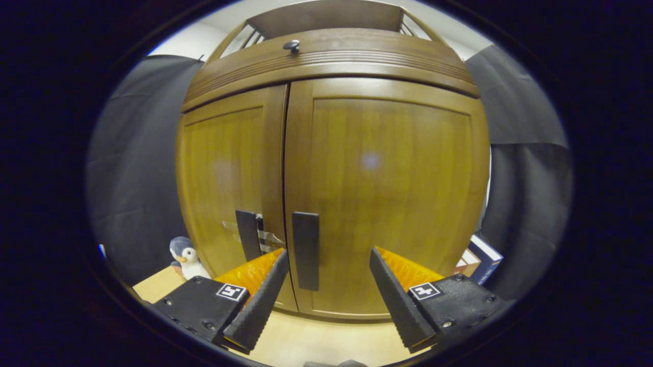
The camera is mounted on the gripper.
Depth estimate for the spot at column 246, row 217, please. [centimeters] 18.2 centimeters.
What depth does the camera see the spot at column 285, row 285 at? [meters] 0.252 meters.
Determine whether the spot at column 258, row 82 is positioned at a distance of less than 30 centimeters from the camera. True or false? True.
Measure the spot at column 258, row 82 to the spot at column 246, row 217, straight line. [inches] 8.8 inches.
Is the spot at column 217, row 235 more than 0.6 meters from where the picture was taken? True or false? False.
